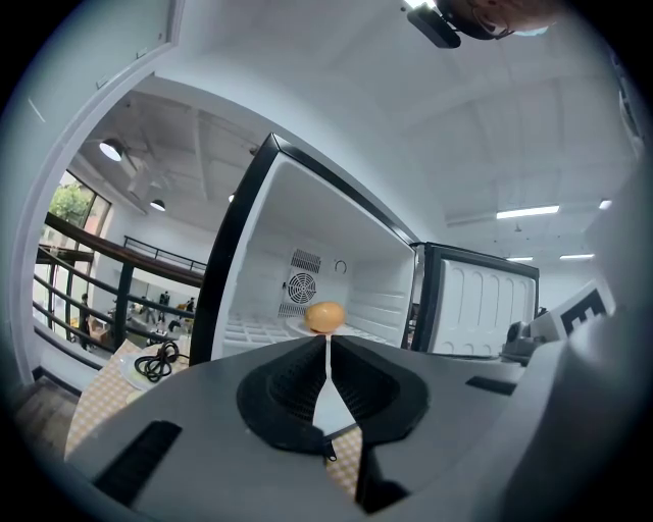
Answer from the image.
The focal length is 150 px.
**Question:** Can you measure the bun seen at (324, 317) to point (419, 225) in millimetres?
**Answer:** About 2517 millimetres.

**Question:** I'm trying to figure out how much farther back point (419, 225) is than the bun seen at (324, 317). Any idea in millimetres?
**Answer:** 1935 millimetres more distance.

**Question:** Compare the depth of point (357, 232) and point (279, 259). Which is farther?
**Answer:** My answer is point (279, 259).

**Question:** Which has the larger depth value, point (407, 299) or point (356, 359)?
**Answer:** Point (407, 299) is more distant.

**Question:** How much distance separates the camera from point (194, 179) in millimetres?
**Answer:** Depth: 2100 millimetres.

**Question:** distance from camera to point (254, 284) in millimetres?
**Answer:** Roughly 336 millimetres.

